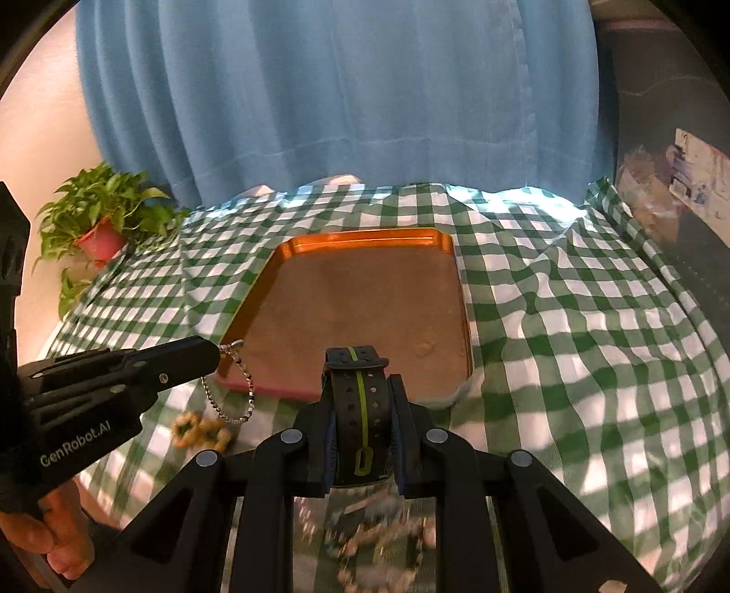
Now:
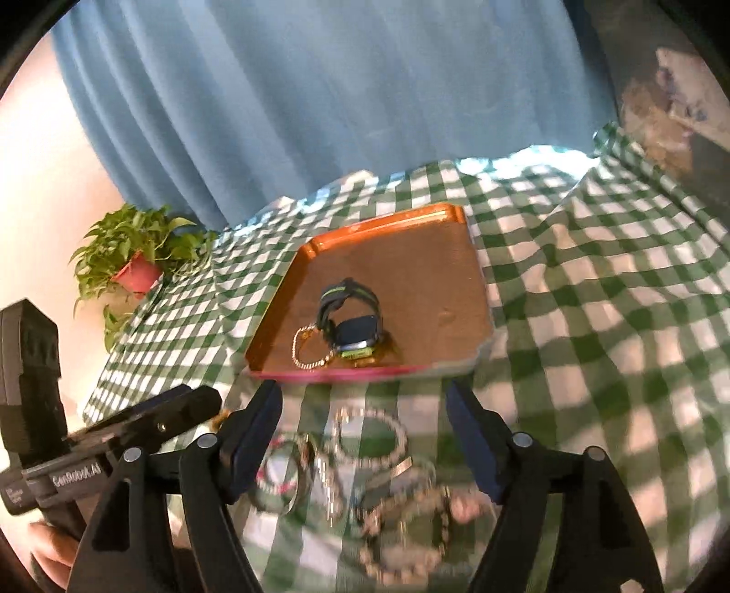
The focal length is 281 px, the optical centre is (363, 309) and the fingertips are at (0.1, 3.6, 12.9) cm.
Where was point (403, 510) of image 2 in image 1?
[380, 536]
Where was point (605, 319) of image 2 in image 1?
[573, 373]
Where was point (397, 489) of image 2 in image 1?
[371, 515]
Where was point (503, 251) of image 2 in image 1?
[486, 290]
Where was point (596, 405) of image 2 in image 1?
[558, 450]
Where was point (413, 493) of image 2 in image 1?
[389, 521]
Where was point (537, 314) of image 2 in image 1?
[512, 359]
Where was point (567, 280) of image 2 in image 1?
[543, 330]
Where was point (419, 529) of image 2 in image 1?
[395, 552]
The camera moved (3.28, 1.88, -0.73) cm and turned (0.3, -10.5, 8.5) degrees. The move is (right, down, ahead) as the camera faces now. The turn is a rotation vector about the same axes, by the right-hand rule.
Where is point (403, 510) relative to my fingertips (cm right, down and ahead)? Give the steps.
Match in image 1: (380, 536)
Lens distortion: too large to triangulate
Depth by eye ≈ 14.4 cm
Right of the camera ≈ 2.5 cm
Down from the camera ≈ 12.8 cm
Offset = (right, down, depth) - fingertips = (2.5, 12.8, 14.4) - (0.1, 3.6, 12.9) = (2.4, 9.2, 1.5) cm
Between the fingers? no
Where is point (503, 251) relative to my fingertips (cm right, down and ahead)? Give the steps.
Match in image 1: (486, 290)
Lens distortion: too large to triangulate
Depth by eye ≈ 27.4 cm
Right of the camera ≈ 15.3 cm
Down from the camera ≈ -6.3 cm
Offset = (right, down, depth) - fingertips = (15.3, -6.3, 27.4) - (0.1, 3.6, 12.9) = (15.2, -9.9, 14.5) cm
Between the fingers? no
